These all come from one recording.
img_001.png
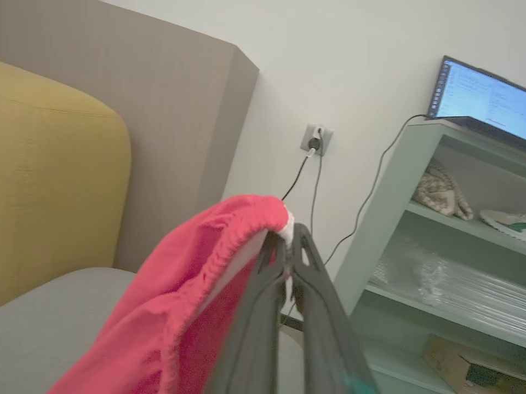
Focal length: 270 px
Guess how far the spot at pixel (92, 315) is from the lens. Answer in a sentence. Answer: It's roughly 0.460 m from the lens.
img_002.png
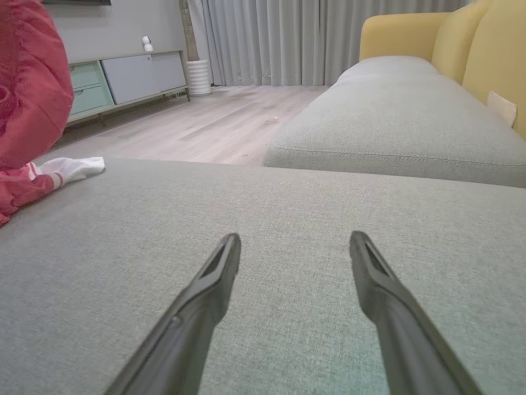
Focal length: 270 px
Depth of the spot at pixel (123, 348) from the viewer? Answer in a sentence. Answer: It's 0.157 m away.
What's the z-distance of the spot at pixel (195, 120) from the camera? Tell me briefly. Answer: 2.375 m or so.
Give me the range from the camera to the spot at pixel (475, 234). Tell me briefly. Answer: Roughly 0.203 m from the viewpoint.
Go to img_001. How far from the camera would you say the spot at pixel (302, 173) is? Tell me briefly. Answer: 0.974 m.
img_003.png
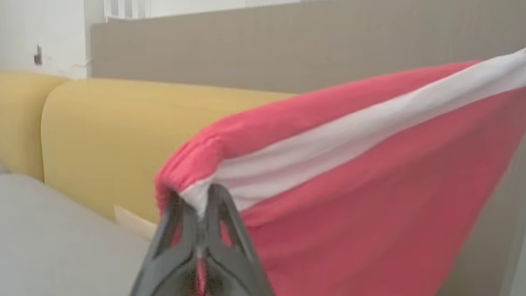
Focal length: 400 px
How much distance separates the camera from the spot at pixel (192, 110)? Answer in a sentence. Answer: The spot at pixel (192, 110) sits about 0.836 m away.
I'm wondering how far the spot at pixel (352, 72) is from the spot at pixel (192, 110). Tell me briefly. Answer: 0.366 m
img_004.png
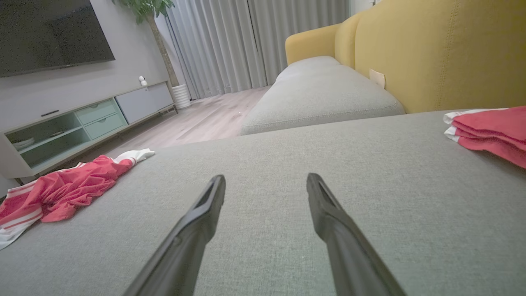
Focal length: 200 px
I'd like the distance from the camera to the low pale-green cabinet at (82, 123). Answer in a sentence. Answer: The low pale-green cabinet at (82, 123) sits about 1.849 m away.
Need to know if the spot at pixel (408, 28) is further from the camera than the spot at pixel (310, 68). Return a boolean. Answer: false
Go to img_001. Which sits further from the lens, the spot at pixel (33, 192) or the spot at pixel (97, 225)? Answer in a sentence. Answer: That's the spot at pixel (97, 225).
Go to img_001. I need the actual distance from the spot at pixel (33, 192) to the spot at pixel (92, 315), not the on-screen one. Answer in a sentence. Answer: My estimate is 0.247 m.
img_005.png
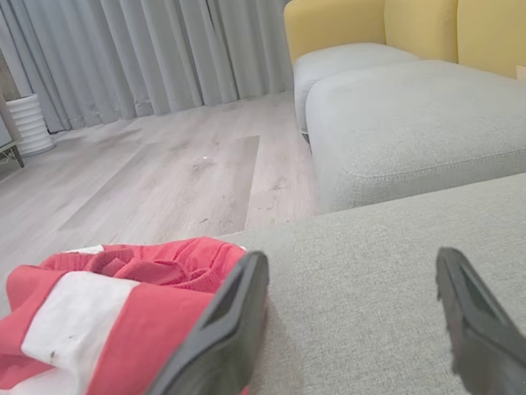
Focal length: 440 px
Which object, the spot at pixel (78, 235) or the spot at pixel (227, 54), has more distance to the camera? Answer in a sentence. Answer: The spot at pixel (227, 54) is further away.
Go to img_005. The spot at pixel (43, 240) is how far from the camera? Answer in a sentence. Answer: The camera is 1.753 m from the spot at pixel (43, 240).
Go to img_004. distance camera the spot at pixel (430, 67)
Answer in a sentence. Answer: The camera is 0.518 m from the spot at pixel (430, 67).
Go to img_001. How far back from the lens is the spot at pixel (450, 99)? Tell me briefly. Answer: Depth: 0.829 m.
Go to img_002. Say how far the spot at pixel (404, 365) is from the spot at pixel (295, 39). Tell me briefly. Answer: Roughly 3.985 m.
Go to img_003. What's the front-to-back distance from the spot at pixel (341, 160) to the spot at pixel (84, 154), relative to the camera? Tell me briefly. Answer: 0.934 m farther.
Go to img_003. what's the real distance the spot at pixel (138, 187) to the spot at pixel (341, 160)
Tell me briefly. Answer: Roughly 0.850 m in a straight line.
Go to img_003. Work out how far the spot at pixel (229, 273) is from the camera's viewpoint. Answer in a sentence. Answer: It's roughly 0.077 m from the lens.
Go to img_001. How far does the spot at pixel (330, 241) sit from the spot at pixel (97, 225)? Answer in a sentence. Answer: It's about 0.743 m.
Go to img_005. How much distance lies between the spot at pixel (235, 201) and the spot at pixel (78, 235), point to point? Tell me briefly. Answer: Just about 0.576 m.
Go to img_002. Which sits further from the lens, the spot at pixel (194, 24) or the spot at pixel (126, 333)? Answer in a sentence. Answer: The spot at pixel (194, 24) sits farther back.
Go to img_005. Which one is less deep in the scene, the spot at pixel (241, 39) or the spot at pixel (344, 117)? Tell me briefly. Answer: The spot at pixel (344, 117), I think.
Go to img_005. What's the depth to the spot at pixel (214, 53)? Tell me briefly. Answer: Roughly 3.819 m.
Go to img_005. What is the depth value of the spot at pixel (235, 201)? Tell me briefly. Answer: Looks like 1.689 m.
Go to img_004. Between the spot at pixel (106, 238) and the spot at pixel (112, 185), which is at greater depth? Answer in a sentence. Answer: The spot at pixel (112, 185) is farther.
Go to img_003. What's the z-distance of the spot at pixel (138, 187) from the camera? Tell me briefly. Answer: Around 0.940 m.
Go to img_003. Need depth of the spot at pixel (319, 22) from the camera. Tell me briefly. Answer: About 0.960 m.
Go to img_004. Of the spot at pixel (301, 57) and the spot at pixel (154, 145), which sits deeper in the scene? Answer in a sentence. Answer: It's the spot at pixel (301, 57).
